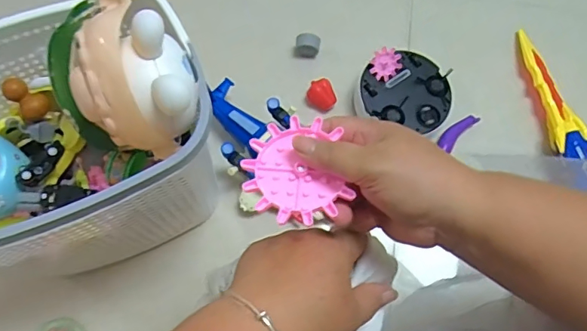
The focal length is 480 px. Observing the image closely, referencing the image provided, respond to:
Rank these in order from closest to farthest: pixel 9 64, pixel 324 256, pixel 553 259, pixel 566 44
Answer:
pixel 553 259 → pixel 324 256 → pixel 9 64 → pixel 566 44

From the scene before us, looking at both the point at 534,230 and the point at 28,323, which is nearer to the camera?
the point at 534,230

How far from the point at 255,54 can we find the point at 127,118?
1.708 ft

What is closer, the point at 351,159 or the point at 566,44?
the point at 351,159

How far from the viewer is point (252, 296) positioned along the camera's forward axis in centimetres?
29.0

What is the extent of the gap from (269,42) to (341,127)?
0.639 m

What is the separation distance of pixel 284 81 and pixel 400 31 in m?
0.241

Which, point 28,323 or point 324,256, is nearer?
point 324,256

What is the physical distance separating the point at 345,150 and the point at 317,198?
0.129ft

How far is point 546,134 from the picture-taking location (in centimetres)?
81.6

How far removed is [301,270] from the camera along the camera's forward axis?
0.302 metres

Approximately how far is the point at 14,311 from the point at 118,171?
364mm

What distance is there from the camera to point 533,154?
81.1 cm

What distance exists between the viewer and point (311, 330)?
289 millimetres

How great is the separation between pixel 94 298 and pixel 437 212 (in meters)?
0.617

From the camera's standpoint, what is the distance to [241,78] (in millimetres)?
901

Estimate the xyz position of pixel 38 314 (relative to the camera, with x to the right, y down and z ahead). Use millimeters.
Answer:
(-389, 227, 738)

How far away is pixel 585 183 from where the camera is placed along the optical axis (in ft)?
2.461

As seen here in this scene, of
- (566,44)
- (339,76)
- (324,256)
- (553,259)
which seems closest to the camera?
(553,259)

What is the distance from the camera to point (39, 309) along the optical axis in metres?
0.740

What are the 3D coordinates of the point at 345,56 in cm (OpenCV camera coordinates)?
(9.6, -20.0, 88.9)

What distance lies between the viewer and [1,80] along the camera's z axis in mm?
614

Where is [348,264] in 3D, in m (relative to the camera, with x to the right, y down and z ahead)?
(0.036, 0.065, 0.320)
